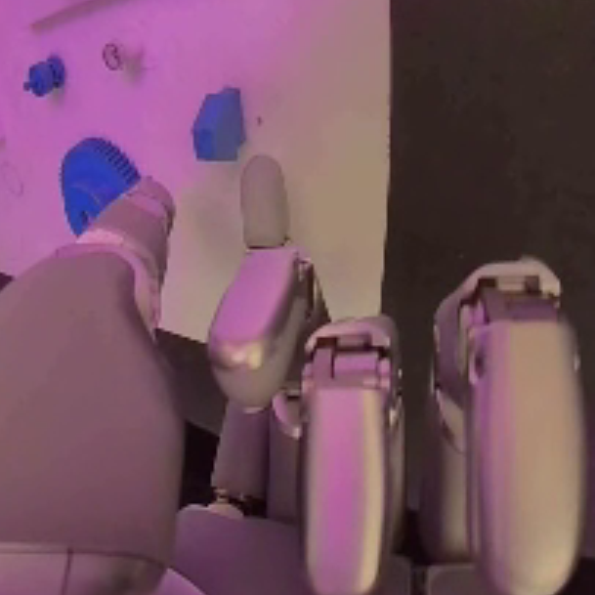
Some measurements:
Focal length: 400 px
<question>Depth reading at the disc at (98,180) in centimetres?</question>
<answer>17.5 cm.</answer>
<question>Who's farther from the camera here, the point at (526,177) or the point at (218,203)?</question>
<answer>The point at (218,203).</answer>
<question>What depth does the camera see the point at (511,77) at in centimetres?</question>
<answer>11.6 cm.</answer>
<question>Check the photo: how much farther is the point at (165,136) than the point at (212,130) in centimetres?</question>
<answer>3.6 cm.</answer>
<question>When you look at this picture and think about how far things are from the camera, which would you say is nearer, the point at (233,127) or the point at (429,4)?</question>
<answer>The point at (429,4).</answer>
